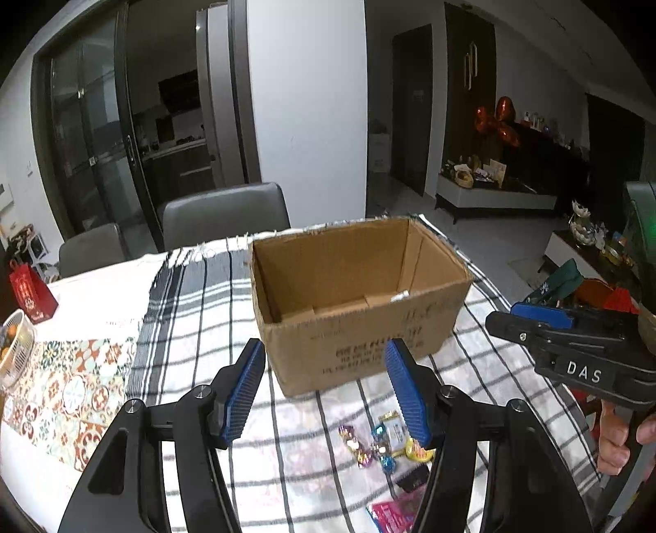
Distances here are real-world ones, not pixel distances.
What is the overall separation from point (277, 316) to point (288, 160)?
42.70 inches

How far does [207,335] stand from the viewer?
1.257 ft

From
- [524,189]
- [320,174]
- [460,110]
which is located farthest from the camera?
[524,189]

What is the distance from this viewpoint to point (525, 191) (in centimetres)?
205.8

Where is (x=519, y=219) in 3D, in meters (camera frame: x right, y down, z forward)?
(2.373, -0.727, 2.333)

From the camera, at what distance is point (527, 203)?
212.9 centimetres

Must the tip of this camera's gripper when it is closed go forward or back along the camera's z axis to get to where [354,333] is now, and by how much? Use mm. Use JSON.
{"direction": "forward", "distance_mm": 104}

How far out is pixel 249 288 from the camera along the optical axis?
470mm

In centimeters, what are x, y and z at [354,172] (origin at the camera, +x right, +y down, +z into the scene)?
(17.1, -60.4, 134.2)

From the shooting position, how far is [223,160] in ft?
4.33

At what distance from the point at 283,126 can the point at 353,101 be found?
38.8cm

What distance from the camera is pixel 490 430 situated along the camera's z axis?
2.40 inches

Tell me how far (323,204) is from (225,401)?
143.9 cm

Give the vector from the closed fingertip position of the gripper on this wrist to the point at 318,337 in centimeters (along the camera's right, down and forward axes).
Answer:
(-0.6, 1.9, 9.4)

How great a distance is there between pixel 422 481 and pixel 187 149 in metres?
3.49

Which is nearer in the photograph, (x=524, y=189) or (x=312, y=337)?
(x=312, y=337)

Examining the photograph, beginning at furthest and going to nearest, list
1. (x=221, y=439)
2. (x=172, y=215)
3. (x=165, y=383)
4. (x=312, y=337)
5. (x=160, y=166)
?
(x=160, y=166) → (x=172, y=215) → (x=165, y=383) → (x=312, y=337) → (x=221, y=439)

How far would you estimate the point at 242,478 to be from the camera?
212mm

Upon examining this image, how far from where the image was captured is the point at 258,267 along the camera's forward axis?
325 mm

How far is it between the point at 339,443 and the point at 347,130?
134.9cm

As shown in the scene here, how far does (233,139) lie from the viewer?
1.17 metres

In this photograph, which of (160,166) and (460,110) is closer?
(460,110)

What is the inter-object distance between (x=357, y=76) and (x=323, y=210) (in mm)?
809

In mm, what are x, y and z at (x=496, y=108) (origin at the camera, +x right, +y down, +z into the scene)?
(1789, -1773, 1714)

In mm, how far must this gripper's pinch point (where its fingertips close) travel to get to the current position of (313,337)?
95

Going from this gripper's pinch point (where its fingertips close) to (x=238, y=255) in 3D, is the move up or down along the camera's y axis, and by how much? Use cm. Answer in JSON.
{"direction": "up", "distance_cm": 9.0}

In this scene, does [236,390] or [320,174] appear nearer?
[236,390]
